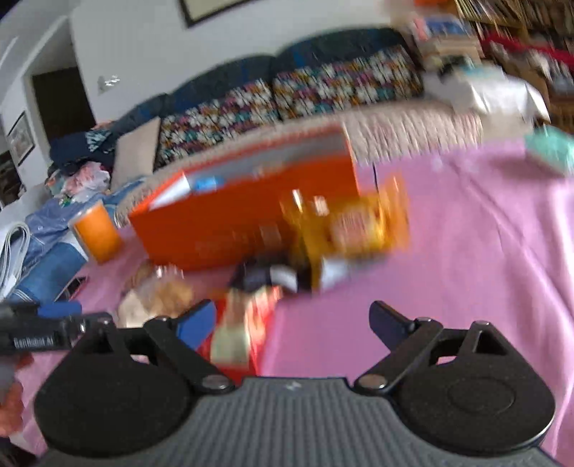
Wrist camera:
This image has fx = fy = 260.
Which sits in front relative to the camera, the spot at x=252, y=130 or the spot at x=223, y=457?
the spot at x=223, y=457

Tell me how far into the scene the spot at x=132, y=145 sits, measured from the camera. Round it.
139 centimeters

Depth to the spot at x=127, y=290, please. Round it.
31 centimeters

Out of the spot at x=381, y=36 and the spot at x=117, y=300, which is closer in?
the spot at x=117, y=300

